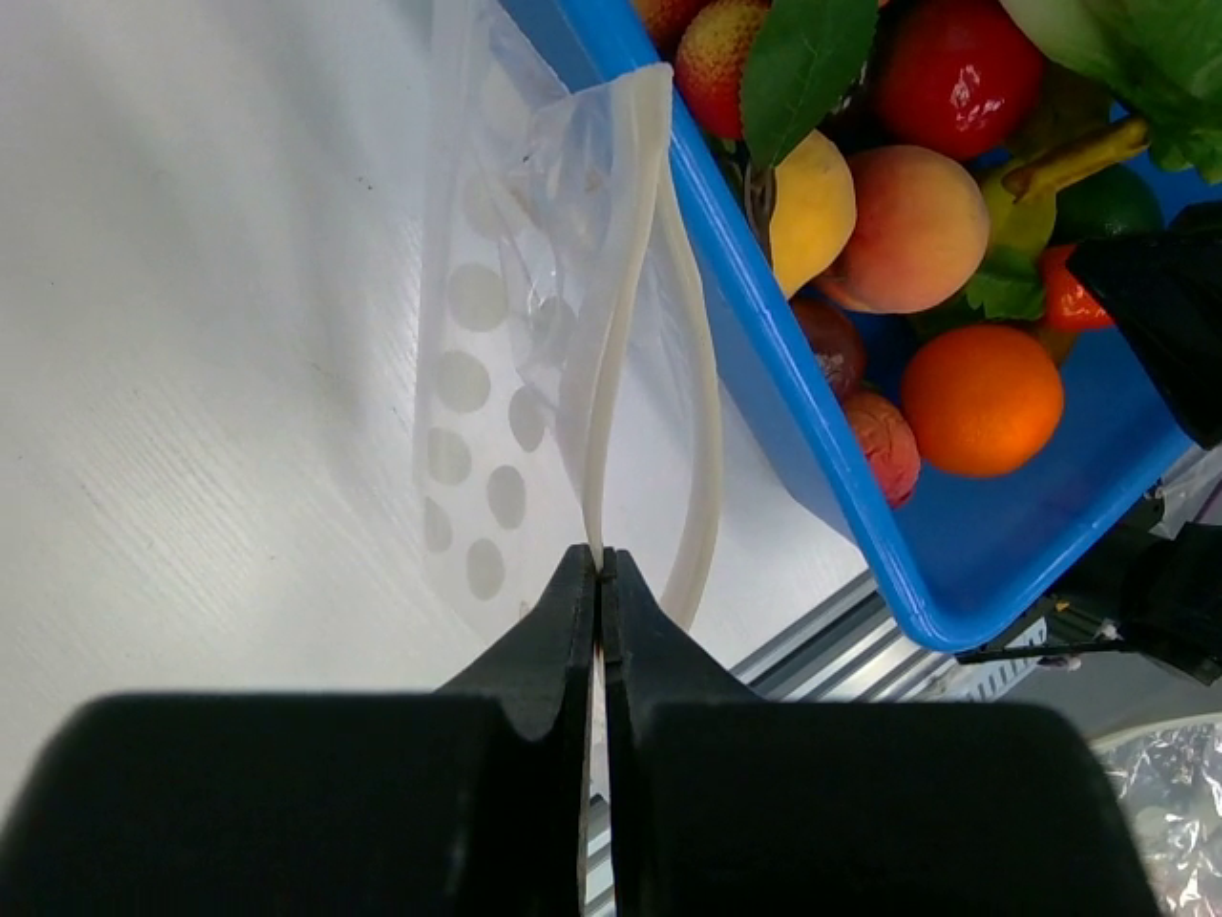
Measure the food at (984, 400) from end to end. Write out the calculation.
Actual size: about 7.3 cm
Opposite edges: (956, 331), (1013, 471)
Apparent size = sqrt((1013 - 956)^2 + (471 - 331)^2) = 151 px
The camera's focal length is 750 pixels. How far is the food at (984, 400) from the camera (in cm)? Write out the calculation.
Distance from the camera = focal length * actual size / apparent size = 750 * 7.3 / 151 = 36.3 cm
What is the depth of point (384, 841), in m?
0.031
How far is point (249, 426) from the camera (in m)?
0.308
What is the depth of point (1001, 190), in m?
0.355
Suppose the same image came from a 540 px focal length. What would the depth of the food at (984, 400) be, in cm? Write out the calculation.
Distance from the camera = focal length * actual size / apparent size = 540 * 7.3 / 151 = 26.1 cm
